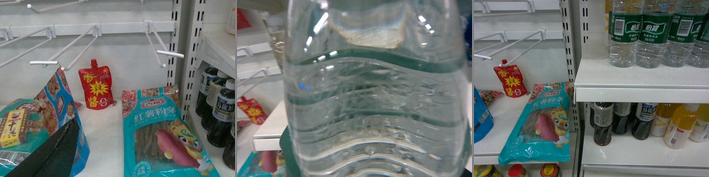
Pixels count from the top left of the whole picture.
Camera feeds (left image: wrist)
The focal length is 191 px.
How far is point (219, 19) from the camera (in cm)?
58.0
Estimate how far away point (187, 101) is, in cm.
72.9
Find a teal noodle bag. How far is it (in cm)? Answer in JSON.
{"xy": [164, 146], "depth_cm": 44.5}
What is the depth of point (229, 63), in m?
0.405
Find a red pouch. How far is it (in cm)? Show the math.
Pixel: (96, 89)
Opposite edges: (82, 87), (111, 80)
Span in pixels = sqrt((111 - 82)**2 + (87 - 80)**2) = 30 px
Physical span ~ 9.5 cm
Distance from the camera = focal length * physical span / span in pixels = 191 * 9.5 / 30 = 60.5 cm
